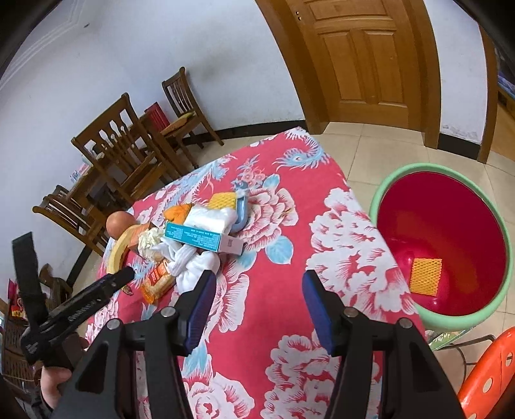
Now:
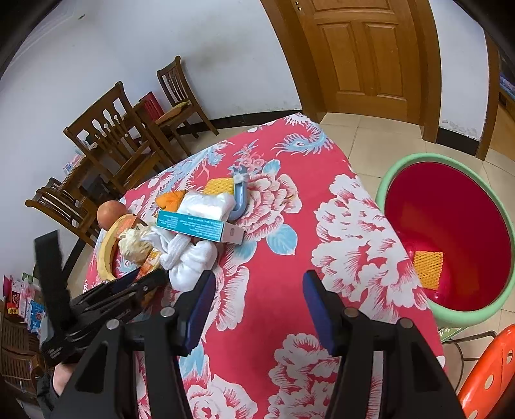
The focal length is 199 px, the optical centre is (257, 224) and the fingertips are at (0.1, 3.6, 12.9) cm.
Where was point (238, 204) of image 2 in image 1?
[239, 217]
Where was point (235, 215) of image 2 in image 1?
[237, 228]
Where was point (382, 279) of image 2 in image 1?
[370, 286]
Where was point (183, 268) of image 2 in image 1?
[188, 275]
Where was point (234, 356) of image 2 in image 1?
[235, 355]
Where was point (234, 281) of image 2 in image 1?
[235, 287]
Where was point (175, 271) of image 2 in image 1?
[181, 278]
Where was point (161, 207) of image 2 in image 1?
[169, 219]
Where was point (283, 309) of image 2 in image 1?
[279, 313]
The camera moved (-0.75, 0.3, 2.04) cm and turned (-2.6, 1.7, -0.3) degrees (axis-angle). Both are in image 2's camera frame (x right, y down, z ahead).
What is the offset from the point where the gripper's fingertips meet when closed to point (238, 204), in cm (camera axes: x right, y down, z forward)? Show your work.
Match in image 1: (239, 217)
Lens distortion: small
Without the rotation = (239, 217) rotated by (2.6, -1.7, 0.3) degrees = (233, 208)
Shift in x = 233 - 238 = -5 px, too small to triangulate
Depth: about 24.4 cm
Right of the camera: about -2.5 cm
Down from the camera: about -2.5 cm
Offset = (right, down, depth) - fingertips = (-2.5, -2.5, 24.4) - (0.1, 3.6, 12.9) = (-2.6, -6.1, 11.5) cm
Would closing now pinch that exact spot? no
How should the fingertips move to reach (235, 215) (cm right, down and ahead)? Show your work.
Match in image 1: (237, 228)
Lens distortion: small
Without the rotation = (237, 228) rotated by (2.6, -1.7, 0.3) degrees = (231, 219)
Shift in x = 231 - 235 = -4 px, too small to triangulate
Depth: about 23.7 cm
Right of the camera = (x - centre x) * depth / focal length = (235 - 257) * 23.7 / 199 = -2.6 cm
Down from the camera = (y - centre y) * depth / focal length = (215 - 224) * 23.7 / 199 = -1.1 cm
Offset = (right, down, depth) - fingertips = (-2.6, -1.1, 23.7) - (0.1, 3.6, 12.9) = (-2.7, -4.7, 10.8) cm
Would closing now pinch that exact spot? no
